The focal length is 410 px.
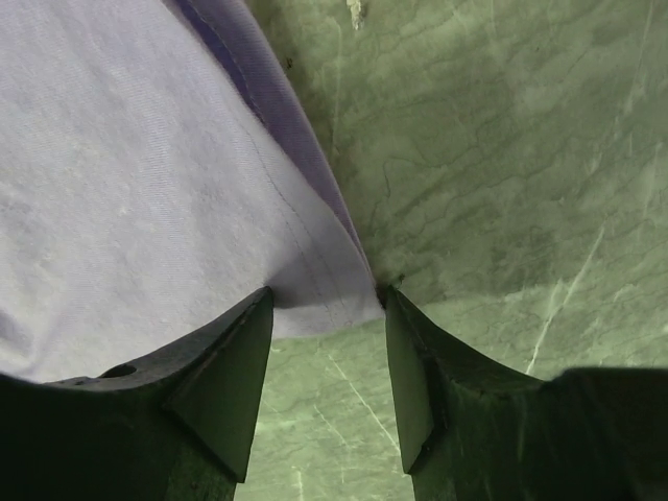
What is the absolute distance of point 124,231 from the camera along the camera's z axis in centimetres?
14.0

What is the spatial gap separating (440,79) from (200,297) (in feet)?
0.37

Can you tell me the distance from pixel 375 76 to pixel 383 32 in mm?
11

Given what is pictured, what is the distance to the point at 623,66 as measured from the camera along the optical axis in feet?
0.34

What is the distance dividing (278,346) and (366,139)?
0.09 meters

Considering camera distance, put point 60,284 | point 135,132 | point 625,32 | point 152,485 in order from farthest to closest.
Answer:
point 60,284
point 135,132
point 625,32
point 152,485

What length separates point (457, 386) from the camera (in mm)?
65

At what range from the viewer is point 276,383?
18.2 centimetres

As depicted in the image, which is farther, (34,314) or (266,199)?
(34,314)

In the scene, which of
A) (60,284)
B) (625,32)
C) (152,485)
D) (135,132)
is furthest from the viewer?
(60,284)

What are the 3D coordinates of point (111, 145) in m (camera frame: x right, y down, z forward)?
(-0.070, -0.031, 0.123)

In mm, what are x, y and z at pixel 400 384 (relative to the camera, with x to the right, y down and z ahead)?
(16, 37, 111)

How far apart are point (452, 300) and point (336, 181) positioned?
0.06 metres

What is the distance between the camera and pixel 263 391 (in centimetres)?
18.6

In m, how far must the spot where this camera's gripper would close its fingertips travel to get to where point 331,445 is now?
0.10

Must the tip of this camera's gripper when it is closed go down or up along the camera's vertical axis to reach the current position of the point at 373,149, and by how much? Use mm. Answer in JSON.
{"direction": "up", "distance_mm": 47}

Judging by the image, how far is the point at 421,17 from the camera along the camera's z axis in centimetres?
10.0

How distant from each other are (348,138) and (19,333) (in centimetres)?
16.6

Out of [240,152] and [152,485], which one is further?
[240,152]

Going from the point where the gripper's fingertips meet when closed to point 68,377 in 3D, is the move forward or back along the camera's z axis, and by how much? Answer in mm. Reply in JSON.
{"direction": "forward", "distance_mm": 40}

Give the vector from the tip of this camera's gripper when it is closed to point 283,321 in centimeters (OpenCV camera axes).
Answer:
(-1.7, 1.0, 0.8)

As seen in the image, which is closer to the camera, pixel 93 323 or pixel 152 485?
pixel 152 485

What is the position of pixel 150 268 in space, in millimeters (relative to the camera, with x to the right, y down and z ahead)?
(-70, 7, 148)

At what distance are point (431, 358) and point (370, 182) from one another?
0.06 meters

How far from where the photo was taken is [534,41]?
0.10m

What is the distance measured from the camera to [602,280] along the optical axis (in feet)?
0.46

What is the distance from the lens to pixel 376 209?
130 mm
